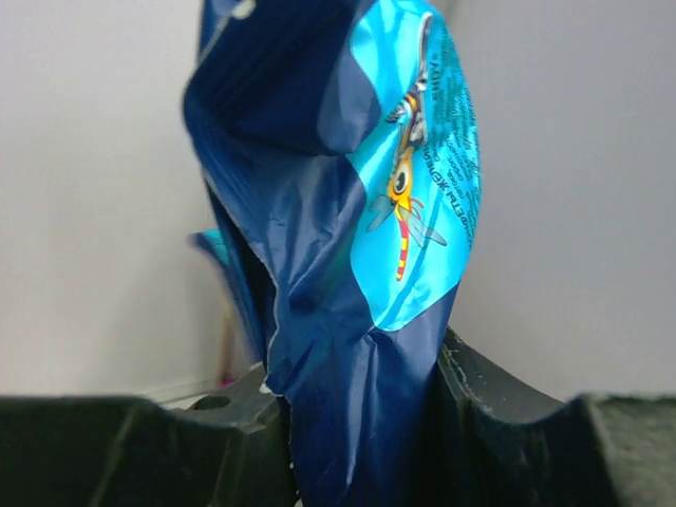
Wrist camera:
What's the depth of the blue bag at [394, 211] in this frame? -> I'd say 8.5 centimeters.
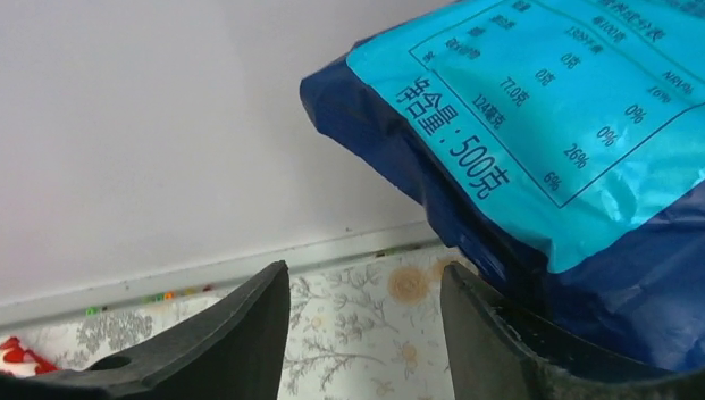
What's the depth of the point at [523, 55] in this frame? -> I'd say 12.6 centimeters.
